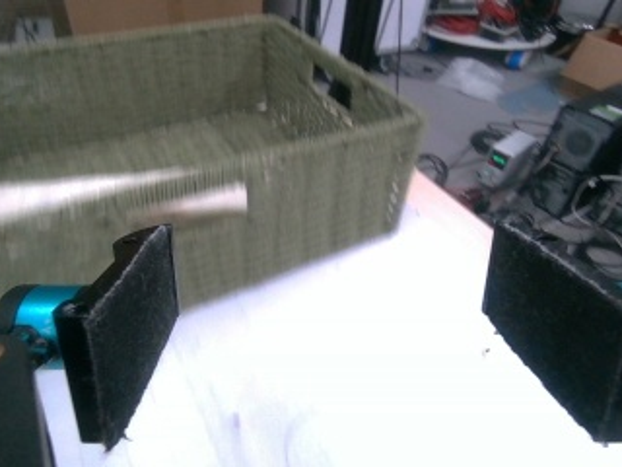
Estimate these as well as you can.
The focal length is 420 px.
farther from lens, the spot at pixel (360, 55) or the spot at pixel (259, 325): the spot at pixel (360, 55)
dist the spot at pixel (360, 55) to the spot at pixel (197, 351): 123 cm
measured depth of the spot at pixel (621, 224): 145 cm
3D distance between the spot at pixel (449, 80) and the spot at pixel (558, 80): 68 cm
depth order the spot at pixel (558, 80) vs the spot at pixel (261, 294) - farther: the spot at pixel (558, 80)
the spot at pixel (197, 351) depth from viewpoint: 30 cm
distance camera to the spot at pixel (449, 80): 234 cm
